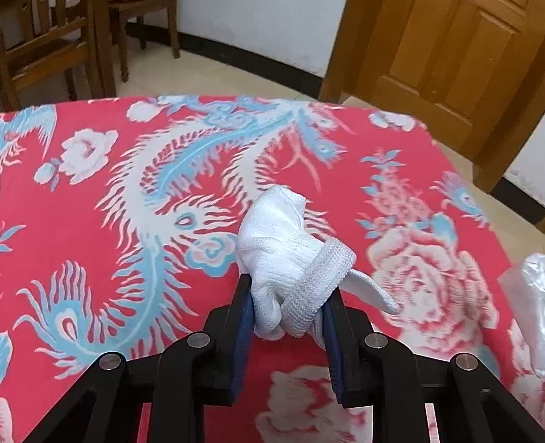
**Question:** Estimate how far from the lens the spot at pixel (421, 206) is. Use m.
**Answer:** about 0.245 metres

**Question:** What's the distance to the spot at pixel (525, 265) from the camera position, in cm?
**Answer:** about 11.4 centimetres

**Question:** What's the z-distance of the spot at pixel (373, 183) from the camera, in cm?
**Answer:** about 25.2 centimetres

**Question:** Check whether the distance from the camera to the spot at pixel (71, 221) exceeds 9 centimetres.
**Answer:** yes

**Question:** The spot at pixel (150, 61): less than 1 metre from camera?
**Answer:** no

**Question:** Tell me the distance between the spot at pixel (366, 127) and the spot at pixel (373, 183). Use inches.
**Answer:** about 3.7 inches

